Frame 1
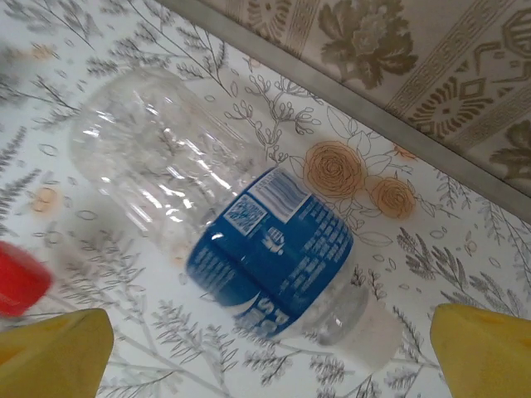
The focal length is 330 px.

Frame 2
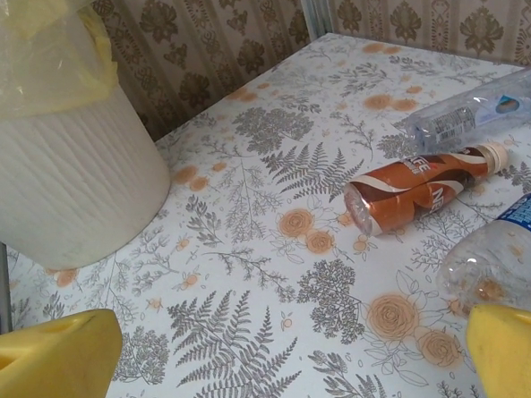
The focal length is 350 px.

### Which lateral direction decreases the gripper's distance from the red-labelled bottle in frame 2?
right

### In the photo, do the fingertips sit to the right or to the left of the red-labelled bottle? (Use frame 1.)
right

